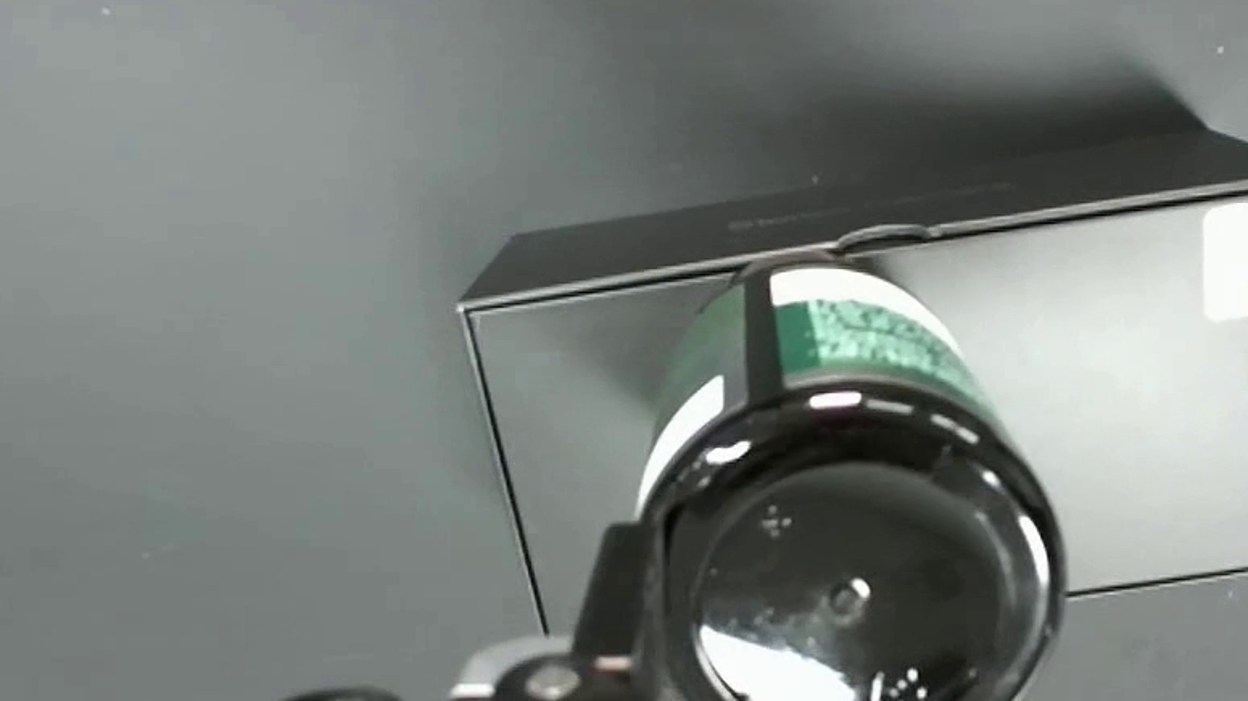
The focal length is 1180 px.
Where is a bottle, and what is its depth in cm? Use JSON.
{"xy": [843, 500], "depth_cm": 16.2}
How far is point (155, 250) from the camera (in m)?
0.342
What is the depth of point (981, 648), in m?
0.170
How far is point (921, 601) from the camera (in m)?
0.169
